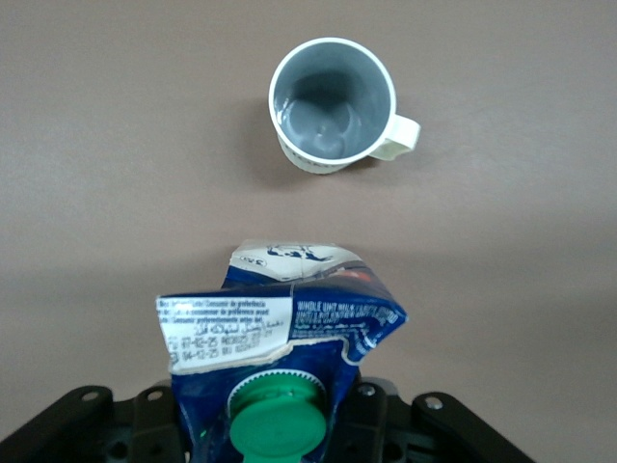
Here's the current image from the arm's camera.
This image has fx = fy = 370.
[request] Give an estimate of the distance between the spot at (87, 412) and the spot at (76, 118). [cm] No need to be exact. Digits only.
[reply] 31
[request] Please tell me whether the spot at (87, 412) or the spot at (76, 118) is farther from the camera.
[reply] spot at (76, 118)
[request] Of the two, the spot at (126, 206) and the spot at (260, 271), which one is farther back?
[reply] spot at (126, 206)
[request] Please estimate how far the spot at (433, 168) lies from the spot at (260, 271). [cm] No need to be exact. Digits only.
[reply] 23
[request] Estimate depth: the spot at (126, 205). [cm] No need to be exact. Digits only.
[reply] 33
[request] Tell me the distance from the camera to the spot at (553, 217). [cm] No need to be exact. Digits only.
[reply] 35
